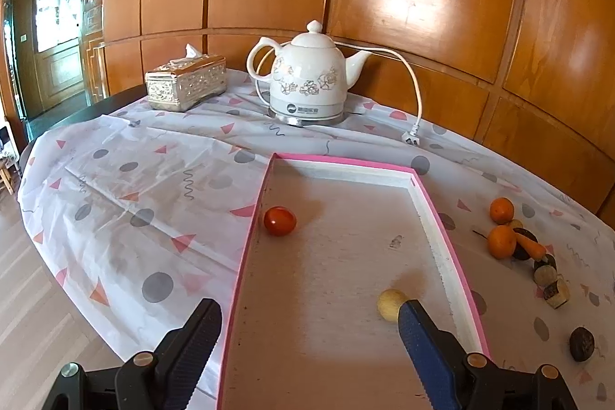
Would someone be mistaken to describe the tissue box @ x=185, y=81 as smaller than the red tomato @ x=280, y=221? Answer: yes
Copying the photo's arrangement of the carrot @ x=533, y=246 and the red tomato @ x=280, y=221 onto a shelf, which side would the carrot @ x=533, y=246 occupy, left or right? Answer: right
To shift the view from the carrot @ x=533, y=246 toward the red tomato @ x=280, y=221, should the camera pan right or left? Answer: left
